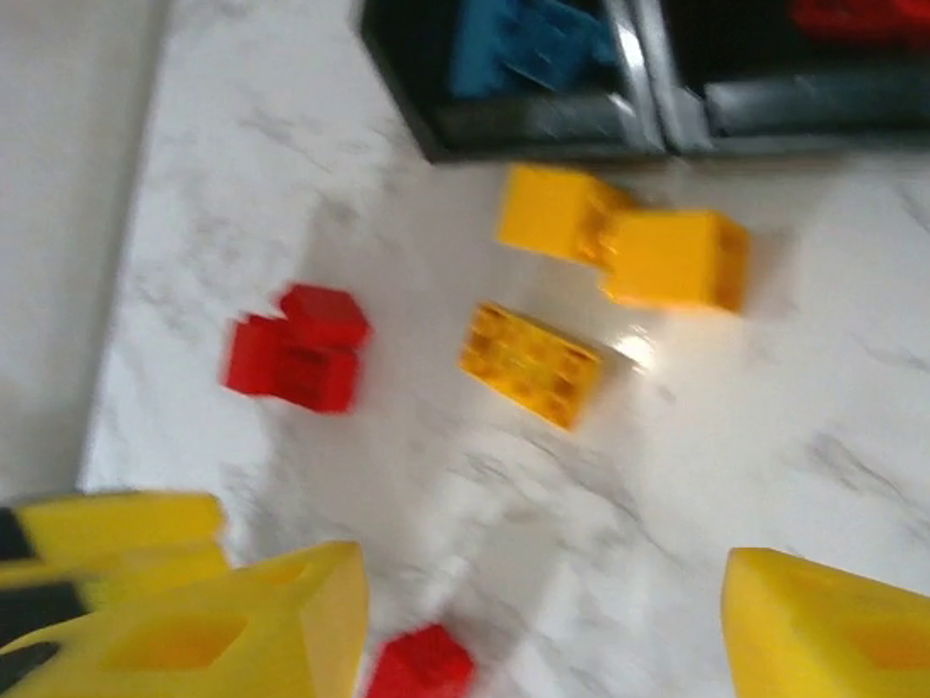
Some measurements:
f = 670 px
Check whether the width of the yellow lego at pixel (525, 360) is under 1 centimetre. No.
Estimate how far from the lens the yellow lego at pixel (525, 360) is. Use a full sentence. Along the camera's viewing axis, the yellow lego at pixel (525, 360) is 26.7 centimetres out.
